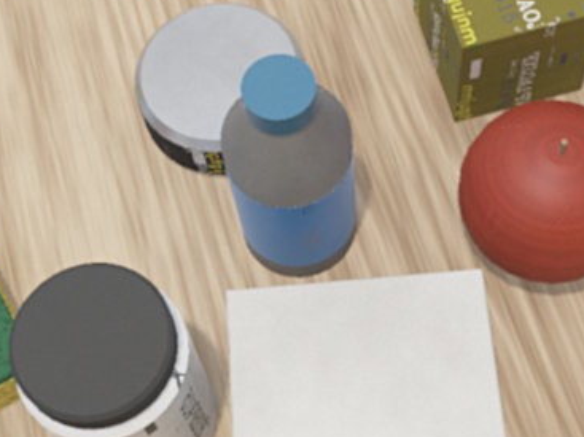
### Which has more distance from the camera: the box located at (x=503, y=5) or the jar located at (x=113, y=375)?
the box

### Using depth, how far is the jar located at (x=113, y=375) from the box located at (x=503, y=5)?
approximately 24.9 centimeters

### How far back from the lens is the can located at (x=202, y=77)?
approximately 61.4 centimeters

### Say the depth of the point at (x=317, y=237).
approximately 56.6 centimeters

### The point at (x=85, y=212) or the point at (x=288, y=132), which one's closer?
the point at (x=288, y=132)

